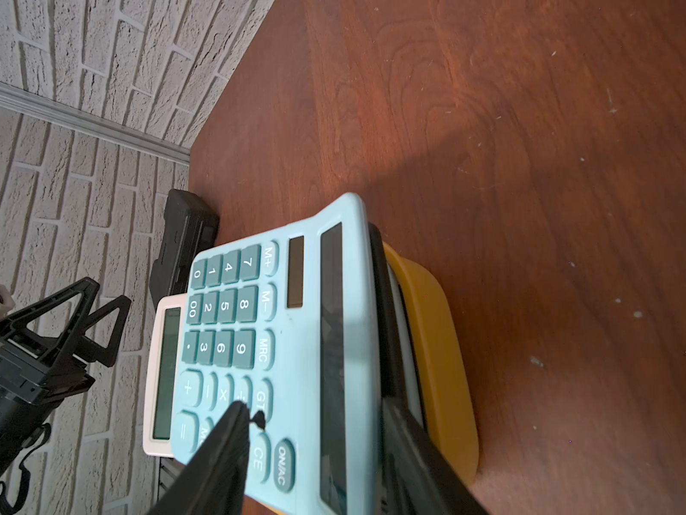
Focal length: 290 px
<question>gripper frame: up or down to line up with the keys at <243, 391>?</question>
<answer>down</answer>
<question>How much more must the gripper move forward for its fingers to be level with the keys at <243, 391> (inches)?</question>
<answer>1.1 inches</answer>
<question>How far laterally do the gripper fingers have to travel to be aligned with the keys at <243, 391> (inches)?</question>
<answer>left 1.3 inches</answer>
